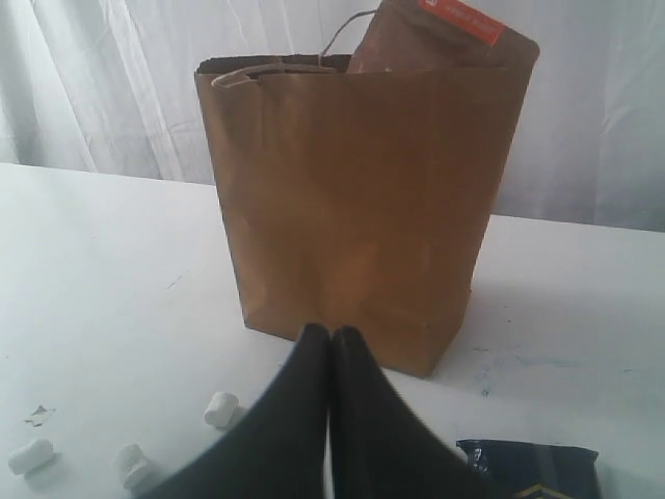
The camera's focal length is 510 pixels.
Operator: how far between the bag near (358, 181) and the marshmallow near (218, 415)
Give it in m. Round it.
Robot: Somewhere around 0.25 m.
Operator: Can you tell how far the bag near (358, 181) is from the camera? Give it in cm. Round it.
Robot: The bag near (358, 181) sits about 41 cm away.
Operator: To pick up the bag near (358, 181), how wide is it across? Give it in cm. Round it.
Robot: I'd estimate 25 cm.
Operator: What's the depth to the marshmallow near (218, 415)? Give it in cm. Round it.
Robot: Around 46 cm.
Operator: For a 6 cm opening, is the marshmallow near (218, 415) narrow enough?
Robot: yep
